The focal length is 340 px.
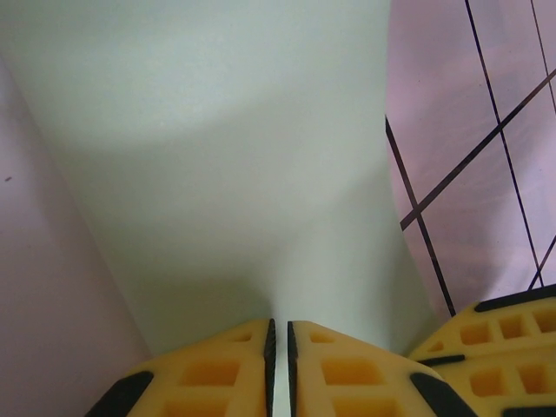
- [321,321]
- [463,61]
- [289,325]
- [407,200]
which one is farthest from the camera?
[463,61]

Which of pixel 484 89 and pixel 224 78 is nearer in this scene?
pixel 224 78

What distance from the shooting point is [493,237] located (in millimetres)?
185

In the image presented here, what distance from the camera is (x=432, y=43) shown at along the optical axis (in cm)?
15.7

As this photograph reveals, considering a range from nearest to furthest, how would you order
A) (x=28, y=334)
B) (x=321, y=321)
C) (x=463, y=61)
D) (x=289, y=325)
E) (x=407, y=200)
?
(x=28, y=334) < (x=289, y=325) < (x=321, y=321) < (x=407, y=200) < (x=463, y=61)

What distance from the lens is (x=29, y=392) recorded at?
0.215ft

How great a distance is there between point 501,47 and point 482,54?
0.028 metres

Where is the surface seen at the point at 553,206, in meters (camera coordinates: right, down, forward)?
(0.199, -0.003, 0.244)

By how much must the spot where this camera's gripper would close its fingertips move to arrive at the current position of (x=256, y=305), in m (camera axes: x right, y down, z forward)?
(-0.007, -0.008, 0.000)

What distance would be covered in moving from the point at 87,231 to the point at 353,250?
3.19 inches

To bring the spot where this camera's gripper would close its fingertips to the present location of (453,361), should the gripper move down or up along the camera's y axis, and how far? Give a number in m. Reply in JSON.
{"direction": "down", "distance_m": 0.018}

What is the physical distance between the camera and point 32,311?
0.218 feet

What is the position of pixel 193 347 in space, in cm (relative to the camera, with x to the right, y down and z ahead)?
(-1.8, 3.0, 7.4)

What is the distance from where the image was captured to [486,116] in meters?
0.186

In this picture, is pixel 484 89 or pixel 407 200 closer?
pixel 407 200

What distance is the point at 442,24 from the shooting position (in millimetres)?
163

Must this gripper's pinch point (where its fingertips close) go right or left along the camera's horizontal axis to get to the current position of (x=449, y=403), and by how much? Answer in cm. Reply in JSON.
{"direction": "right", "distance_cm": 2.6}

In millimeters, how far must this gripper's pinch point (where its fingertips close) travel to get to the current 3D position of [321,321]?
19

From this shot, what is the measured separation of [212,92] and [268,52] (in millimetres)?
24

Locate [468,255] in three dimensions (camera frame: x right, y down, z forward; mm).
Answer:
(95, 22, 168)

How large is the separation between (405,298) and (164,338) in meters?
0.096

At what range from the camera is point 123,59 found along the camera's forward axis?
75 mm

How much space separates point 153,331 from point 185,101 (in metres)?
0.055

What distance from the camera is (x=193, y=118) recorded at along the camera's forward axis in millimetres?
84

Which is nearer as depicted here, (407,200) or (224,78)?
(224,78)

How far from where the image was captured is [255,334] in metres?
0.080
